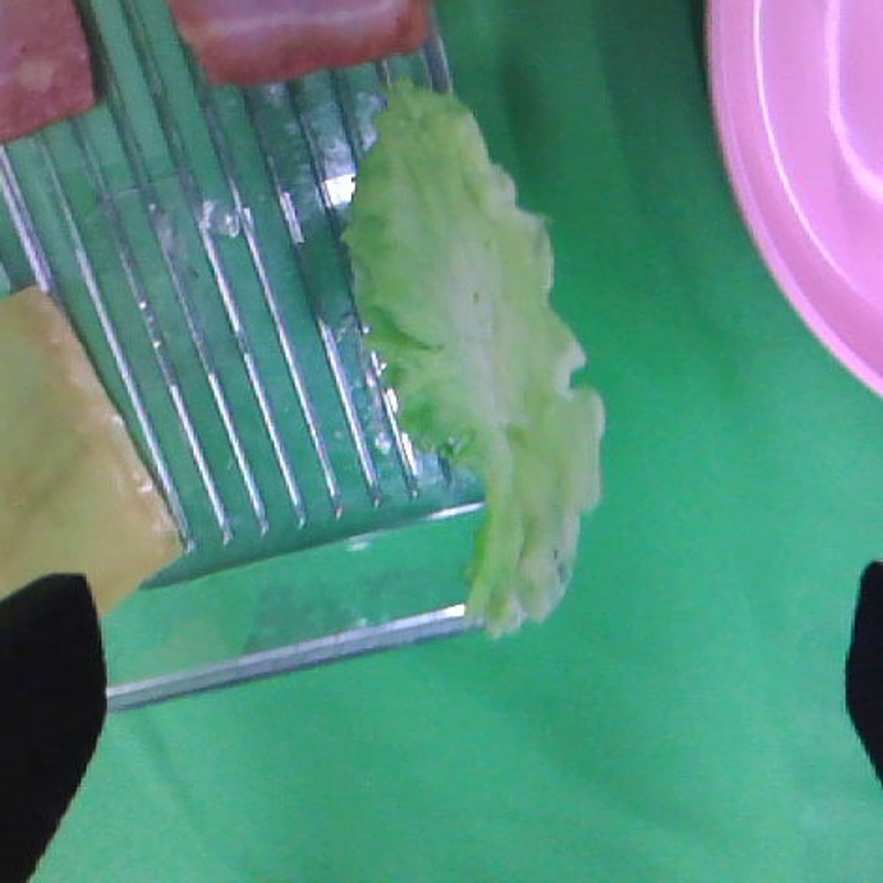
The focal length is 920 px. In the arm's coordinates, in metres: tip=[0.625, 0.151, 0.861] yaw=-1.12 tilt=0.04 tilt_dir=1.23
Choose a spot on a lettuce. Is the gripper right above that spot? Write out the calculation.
Lettuce: at (510, 427)
Spot straight below the gripper: (482, 345)
Error right in the image: about 0.006 m
Error up in the image: about 0.009 m, after correcting for the viewing angle (in raw pixels, the point is below the landing spot)
Image right, in the arm's axes = (cos(yaw), sin(yaw)) = (cos(-1.12), sin(-1.12)) = (0.436, -0.900)
Image up, in the arm's axes = (-sin(yaw), cos(yaw)) = (0.900, 0.436)
Move = error right * image right + error up * image up = 0.006 * (0.436, -0.900) + 0.009 * (0.900, 0.436) = (0.011, -0.001) m
New position = tip + move = (0.625, 0.151) + (0.011, -0.001) = (0.636, 0.150) m
Length of the move = sqrt(0.011^2 + (-0.001)^2) = 0.011 m
Lined up (within 0.02 m)? 0.011 < 0.02, so yes
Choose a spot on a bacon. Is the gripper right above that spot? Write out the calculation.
Bacon: at (256, 32)
Spot straight below the gripper: (482, 345)
Error right in the image: about -0.054 m
Error up in the image: about 0.076 m
Image right, in the arm's axes = (cos(yaw), sin(yaw)) = (cos(-1.12), sin(-1.12)) = (0.436, -0.900)
Image up, in the arm's axes = (-sin(yaw), cos(yaw)) = (0.900, 0.436)
Move = error right * image right + error up * image up = -0.054 * (0.436, -0.900) + 0.076 * (0.900, 0.436) = (0.045, 0.082) m
New position = tip + move = (0.625, 0.151) + (0.045, 0.082) = (0.670, 0.233) m
Length of the move = sqrt(0.045^2 + 0.082^2) = 0.094 m
Lined up (within 0.02 m)? 0.094 >= 0.02, so no
